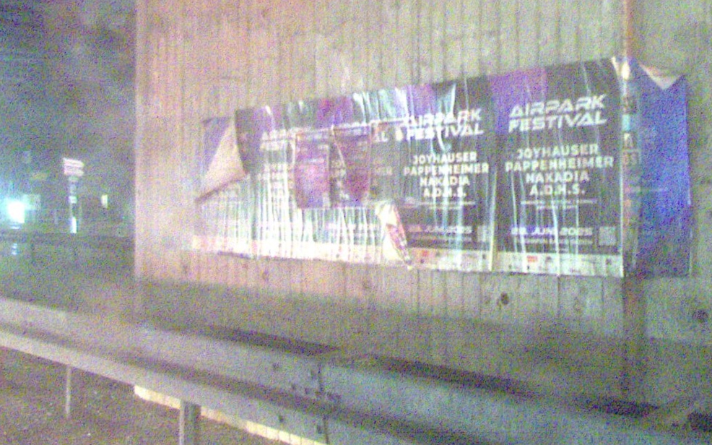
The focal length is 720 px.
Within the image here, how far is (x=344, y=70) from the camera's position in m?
3.73

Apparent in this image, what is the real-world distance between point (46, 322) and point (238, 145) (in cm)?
566

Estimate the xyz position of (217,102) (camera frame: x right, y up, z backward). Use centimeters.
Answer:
(-85, 72, -455)

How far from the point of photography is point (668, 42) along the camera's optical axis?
2560 millimetres

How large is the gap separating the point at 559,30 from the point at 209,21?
2476 millimetres

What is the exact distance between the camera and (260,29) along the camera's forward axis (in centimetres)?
420

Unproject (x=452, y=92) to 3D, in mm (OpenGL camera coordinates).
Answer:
(445, 575, -3238)

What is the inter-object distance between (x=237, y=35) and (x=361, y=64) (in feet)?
3.49

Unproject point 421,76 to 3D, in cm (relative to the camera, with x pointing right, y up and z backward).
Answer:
(31, 67, -335)

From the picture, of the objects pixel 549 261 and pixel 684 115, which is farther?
pixel 549 261

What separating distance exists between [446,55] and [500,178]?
633mm

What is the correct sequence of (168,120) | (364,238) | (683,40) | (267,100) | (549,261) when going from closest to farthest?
(683,40), (549,261), (364,238), (267,100), (168,120)

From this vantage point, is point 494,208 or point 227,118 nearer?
point 494,208

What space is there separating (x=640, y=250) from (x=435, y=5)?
1464mm

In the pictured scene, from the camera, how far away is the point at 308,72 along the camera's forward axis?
3913 mm

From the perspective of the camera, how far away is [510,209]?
3.00 m

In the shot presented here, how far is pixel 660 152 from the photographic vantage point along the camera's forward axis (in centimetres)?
261

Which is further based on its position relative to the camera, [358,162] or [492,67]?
[358,162]

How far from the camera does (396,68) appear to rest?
3.47 m

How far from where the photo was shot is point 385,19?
138 inches

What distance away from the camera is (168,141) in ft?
16.1

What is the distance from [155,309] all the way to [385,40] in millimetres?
7304

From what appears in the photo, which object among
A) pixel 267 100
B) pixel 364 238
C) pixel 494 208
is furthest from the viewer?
pixel 267 100
